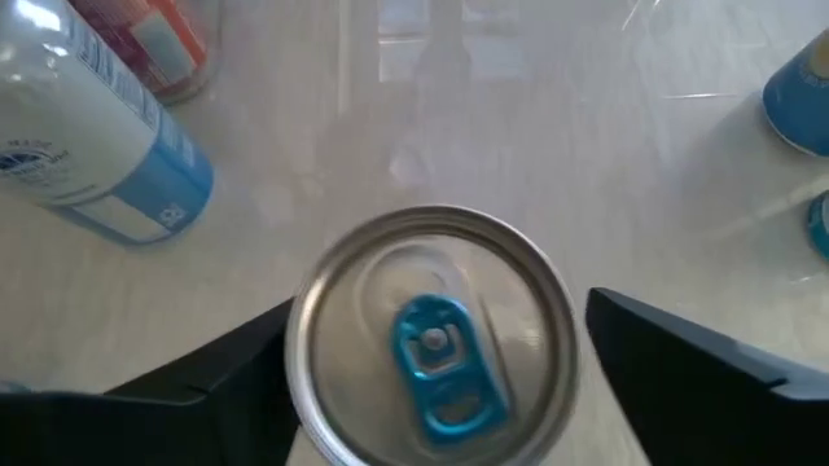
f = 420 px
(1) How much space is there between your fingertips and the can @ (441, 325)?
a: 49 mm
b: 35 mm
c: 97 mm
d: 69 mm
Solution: b: 35 mm
